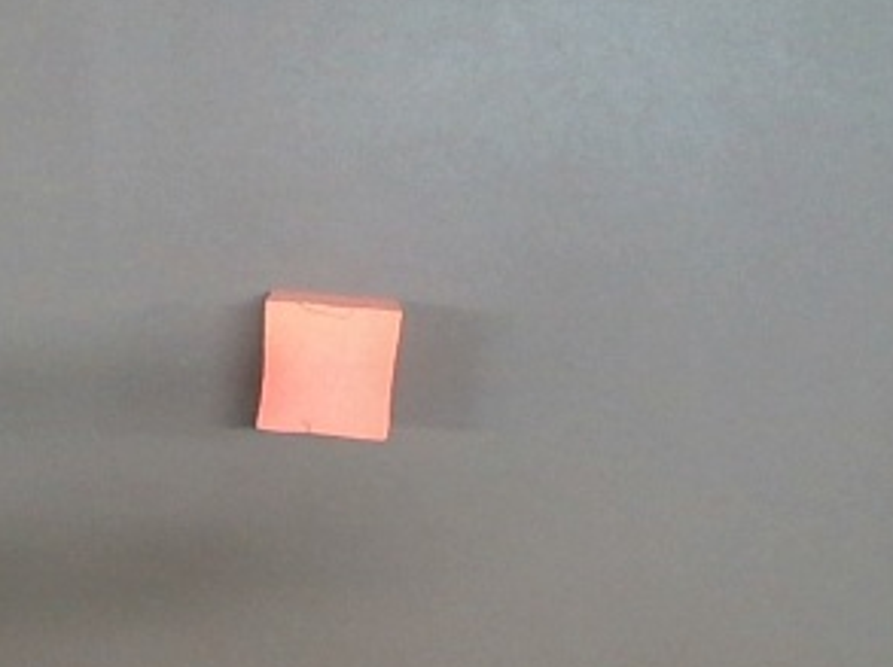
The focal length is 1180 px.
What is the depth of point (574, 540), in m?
0.611
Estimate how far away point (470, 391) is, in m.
0.595
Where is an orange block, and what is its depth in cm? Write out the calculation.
Location: (330, 342)
Endpoints: (322, 433), (335, 296)
Apparent size = √((335 − 322)² + (433 − 296)²) = 138 px
Physical size ≈ 6.2 cm
Distance from the camera = focal length × physical size ÷ apparent size = 1180 × 6.2 ÷ 138 = 53.0 cm
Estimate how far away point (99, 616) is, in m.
0.626
